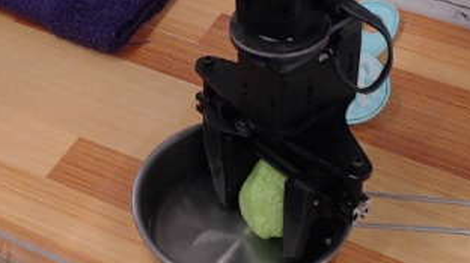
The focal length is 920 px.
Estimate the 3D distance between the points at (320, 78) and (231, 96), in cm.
4.5
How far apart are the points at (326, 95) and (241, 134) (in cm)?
5.0
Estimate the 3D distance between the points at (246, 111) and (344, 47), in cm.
5.0
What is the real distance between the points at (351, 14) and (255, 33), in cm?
4.2
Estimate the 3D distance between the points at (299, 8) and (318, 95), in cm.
5.1
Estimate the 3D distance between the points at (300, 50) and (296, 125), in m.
0.042
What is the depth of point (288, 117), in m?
0.372
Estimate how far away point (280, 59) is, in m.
0.349
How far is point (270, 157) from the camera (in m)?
0.402
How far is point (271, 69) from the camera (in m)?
0.359
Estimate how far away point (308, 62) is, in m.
0.363
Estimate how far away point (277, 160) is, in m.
0.398
